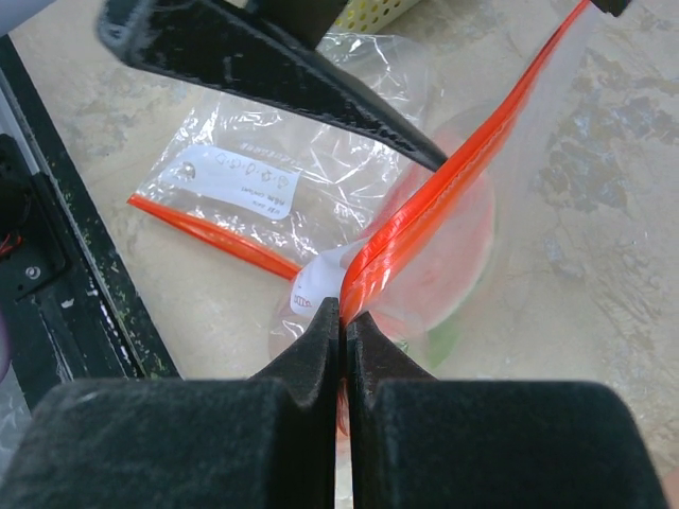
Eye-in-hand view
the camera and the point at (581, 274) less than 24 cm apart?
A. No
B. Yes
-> A
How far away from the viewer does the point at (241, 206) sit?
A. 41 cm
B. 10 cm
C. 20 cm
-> A
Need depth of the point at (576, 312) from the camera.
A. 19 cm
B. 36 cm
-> B
